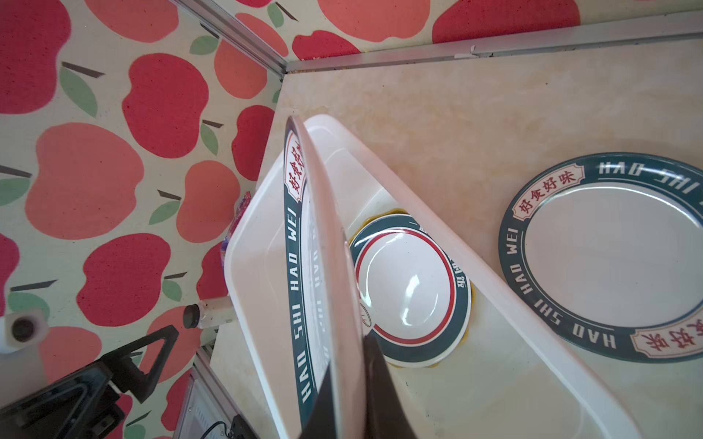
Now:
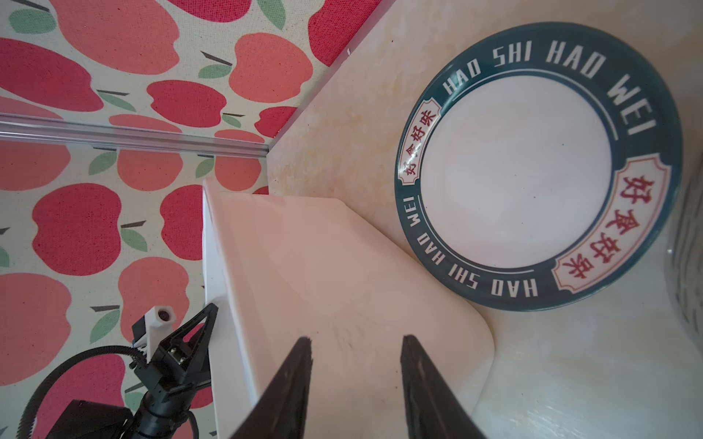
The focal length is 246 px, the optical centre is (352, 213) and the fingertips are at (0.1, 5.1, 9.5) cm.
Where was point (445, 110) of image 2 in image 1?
[586, 181]
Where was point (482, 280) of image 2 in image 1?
[565, 320]
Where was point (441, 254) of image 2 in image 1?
[529, 286]
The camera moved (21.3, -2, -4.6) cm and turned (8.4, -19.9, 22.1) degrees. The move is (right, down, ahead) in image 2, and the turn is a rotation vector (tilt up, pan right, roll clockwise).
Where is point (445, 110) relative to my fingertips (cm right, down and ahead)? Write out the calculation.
Same point in image 1: (586, 181)
Lens distortion: small
Corrected for the turn = (586, 181) rotated by (-8.4, 19.9, -22.1) degrees = (771, 59)
Shift in x = 771 − 445 = 326 px
Pixels from centre = 771 − 352 = 419 px
Depth = (focal length × move right − pixels from centre × move ahead) / shift = (246 × 21.3 − 419 × (-4.6)) / 326 = (5239.8 − (-1927.4)) / 326 = 7167.2 / 326 = 22.0 cm
Right of the camera ≈ 8.3 cm
Down from the camera ≈ -8.6 cm
Offset = (right, down, depth) − fingertips = (8.3, -8.6, 22.0) − (0.1, 5.1, 9.5) = (8.2, -13.7, 12.5) cm
Between the fingers? no
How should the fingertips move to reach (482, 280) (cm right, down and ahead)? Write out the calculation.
Same point in image 1: (565, 320)
Lens distortion: small
Corrected for the turn = (565, 320) rotated by (-8.4, 19.9, -22.1) degrees = (887, 270)
Shift in x = 887 − 482 = 405 px
Pixels from centre = 887 − 352 = 535 px
Depth = (focal length × move right − pixels from centre × move ahead) / shift = (246 × 21.3 − 535 × (-4.6)) / 405 = (5239.8 − (-2461)) / 405 = 7700.8 / 405 = 19.0 cm
Right of the camera ≈ 10.0 cm
Down from the camera ≈ 4.8 cm
Offset = (right, down, depth) − fingertips = (10.0, 4.8, 19.0) − (0.1, 5.1, 9.5) = (9.9, -0.3, 9.5) cm
Between the fingers? no
